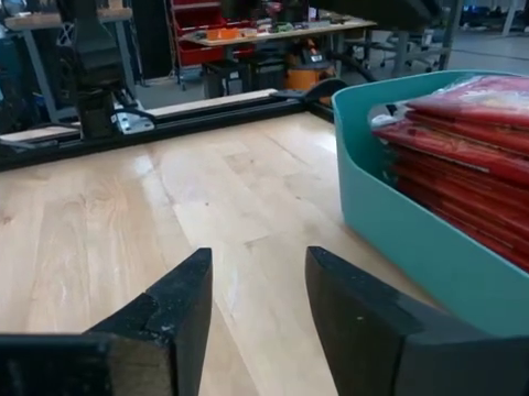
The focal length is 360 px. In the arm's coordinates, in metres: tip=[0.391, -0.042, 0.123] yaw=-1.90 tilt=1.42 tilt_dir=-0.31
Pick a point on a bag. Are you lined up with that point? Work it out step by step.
Bag: at (519, 102)
Spot straight below the gripper: below the image
Gap right in the image ≈ 0.195 m
Gap up in the image ≈ 0.161 m
Image right, in the arm's axes = (cos(yaw), sin(yaw)) = (cos(-1.90), sin(-1.90)) = (-0.323, -0.946)
Image up, in the arm's axes = (-sin(yaw), cos(yaw)) = (0.946, -0.323)
Move = gap right · image right + gap up · image up = 0.195 · (-0.323, -0.946) + 0.161 · (0.946, -0.323) = (0.089, -0.236) m
New position = tip + move = (0.391, -0.042) + (0.089, -0.236) = (0.480, -0.278) m
Length of the move = √(0.089² + (-0.236)²) = 0.252 m
Lined up (within 0.02 m)? 0.252 ≥ 0.02, so no
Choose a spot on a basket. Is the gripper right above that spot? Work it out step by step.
Basket: at (511, 304)
Spot straight below the gripper: below the image
Gap right in the image ≈ 0.137 m
Gap up in the image ≈ 0.052 m
Image right, in the arm's axes = (cos(yaw), sin(yaw)) = (cos(-1.90), sin(-1.90)) = (-0.323, -0.946)
Image up, in the arm's axes = (-sin(yaw), cos(yaw)) = (0.946, -0.323)
Move = gap right · image right + gap up · image up = 0.137 · (-0.323, -0.946) + 0.052 · (0.946, -0.323) = (0.005, -0.146) m
New position = tip + move = (0.391, -0.042) + (0.005, -0.146) = (0.396, -0.188) m
Length of the move = √(0.005² + (-0.146)²) = 0.146 m
Lined up (within 0.02 m)? 0.146 ≥ 0.02, so no
